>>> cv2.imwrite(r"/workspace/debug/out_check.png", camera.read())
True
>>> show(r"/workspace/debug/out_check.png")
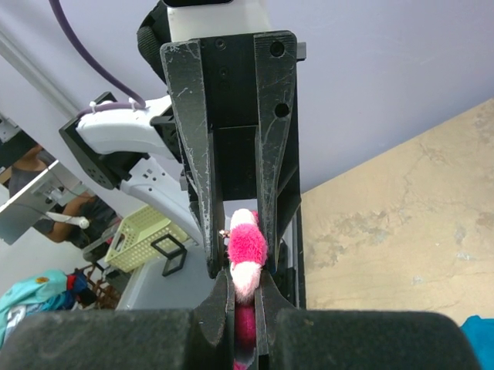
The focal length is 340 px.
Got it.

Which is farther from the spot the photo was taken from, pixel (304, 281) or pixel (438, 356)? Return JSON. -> {"answer": "pixel (304, 281)"}
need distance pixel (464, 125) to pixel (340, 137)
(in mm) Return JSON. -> {"answer_mm": 242}
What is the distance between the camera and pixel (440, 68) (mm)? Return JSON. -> {"answer_mm": 651}
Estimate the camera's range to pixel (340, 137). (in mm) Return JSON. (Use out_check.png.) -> {"answer_mm": 756}
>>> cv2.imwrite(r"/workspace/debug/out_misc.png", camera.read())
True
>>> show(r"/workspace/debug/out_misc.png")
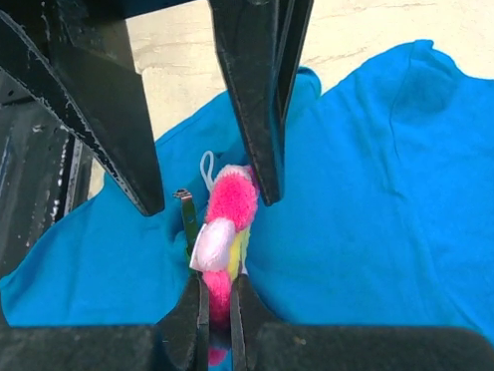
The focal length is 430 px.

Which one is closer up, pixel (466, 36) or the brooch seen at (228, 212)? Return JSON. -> {"answer": "brooch seen at (228, 212)"}
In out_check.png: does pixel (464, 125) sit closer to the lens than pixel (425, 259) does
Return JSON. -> {"answer": false}
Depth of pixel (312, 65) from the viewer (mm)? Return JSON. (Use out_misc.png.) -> {"answer_mm": 313}
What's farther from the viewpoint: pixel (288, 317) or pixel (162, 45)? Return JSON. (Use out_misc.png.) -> {"answer": "pixel (162, 45)"}
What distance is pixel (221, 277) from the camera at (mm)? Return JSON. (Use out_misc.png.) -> {"answer_mm": 124}
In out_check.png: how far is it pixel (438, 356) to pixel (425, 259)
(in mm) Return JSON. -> {"answer_mm": 527}
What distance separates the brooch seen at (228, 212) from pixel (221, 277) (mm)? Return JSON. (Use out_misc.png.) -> {"answer_mm": 20}
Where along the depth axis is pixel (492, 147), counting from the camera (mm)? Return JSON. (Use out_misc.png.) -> {"answer_mm": 247}
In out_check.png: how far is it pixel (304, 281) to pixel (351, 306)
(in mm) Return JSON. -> {"answer_mm": 113}
